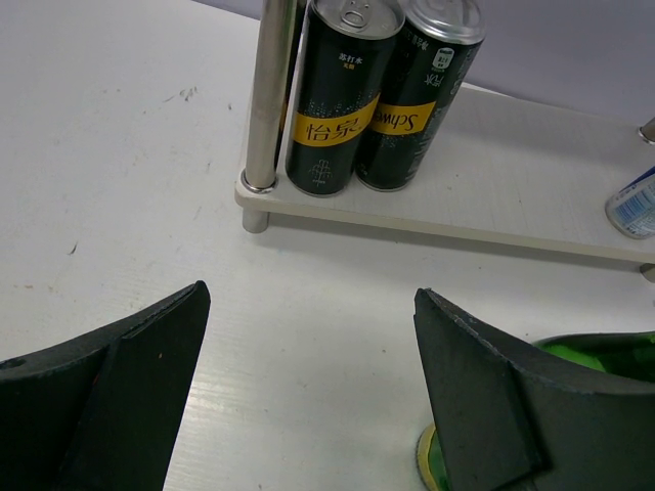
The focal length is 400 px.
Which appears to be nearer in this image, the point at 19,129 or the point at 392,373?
the point at 392,373

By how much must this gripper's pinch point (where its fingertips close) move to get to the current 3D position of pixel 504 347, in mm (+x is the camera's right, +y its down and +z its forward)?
(46, 4, -60)

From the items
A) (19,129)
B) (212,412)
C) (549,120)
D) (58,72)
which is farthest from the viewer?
(549,120)

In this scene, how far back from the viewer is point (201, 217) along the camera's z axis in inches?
14.71

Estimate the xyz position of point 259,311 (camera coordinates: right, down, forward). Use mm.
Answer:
(-57, 54, 342)

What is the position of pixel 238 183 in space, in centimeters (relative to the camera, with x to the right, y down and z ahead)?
(-7.0, -5.2, 32.2)

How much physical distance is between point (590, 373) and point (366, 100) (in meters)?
0.209

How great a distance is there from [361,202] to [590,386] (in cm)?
28.5

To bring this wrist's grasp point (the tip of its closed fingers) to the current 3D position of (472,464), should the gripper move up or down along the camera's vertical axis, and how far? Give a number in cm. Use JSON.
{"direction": "down", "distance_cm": 3.2}

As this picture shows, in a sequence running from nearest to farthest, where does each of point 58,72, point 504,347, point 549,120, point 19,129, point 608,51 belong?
point 504,347
point 19,129
point 58,72
point 549,120
point 608,51

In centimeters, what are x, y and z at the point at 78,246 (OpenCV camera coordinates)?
(-21.0, -0.2, 33.6)

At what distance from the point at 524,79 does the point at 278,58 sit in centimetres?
46.6

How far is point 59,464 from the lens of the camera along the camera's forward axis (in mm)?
70

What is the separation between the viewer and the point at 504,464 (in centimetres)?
7.6

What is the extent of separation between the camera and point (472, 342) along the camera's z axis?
93mm

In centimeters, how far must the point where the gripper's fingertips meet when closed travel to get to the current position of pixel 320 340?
20.2

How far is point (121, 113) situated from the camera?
41.2 centimetres

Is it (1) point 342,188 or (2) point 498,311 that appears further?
(2) point 498,311

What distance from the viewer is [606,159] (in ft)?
1.460

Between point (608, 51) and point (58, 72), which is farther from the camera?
point (608, 51)

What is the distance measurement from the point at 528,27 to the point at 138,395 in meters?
0.590

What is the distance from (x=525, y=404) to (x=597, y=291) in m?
0.450

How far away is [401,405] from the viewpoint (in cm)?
32.9

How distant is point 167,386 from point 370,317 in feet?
0.867

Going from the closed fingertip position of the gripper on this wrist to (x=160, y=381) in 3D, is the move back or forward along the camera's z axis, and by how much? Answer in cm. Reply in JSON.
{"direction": "back", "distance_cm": 4.2}

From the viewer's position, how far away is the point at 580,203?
1.313 feet

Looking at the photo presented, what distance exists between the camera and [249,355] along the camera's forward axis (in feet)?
1.060
